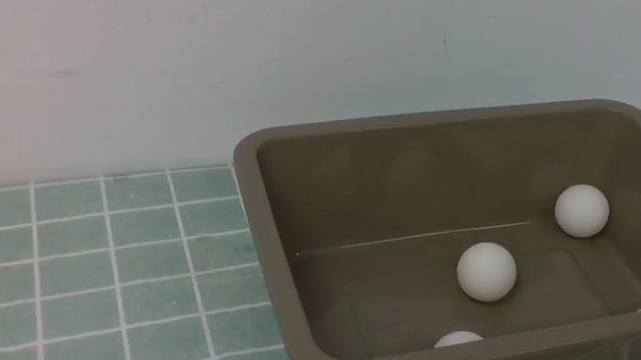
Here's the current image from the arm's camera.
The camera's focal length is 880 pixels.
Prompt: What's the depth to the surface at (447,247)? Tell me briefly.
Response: In this image, the depth of the surface at (447,247) is roughly 62.9 centimeters.

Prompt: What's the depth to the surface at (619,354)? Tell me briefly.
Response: In this image, the depth of the surface at (619,354) is roughly 48.2 centimeters.

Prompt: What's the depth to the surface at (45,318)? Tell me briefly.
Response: In this image, the depth of the surface at (45,318) is roughly 57.0 centimeters.

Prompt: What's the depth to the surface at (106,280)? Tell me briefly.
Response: In this image, the depth of the surface at (106,280) is roughly 59.9 centimeters.

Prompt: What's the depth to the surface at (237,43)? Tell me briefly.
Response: In this image, the depth of the surface at (237,43) is roughly 65.5 centimeters.

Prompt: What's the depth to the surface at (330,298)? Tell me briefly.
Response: In this image, the depth of the surface at (330,298) is roughly 58.3 centimeters.

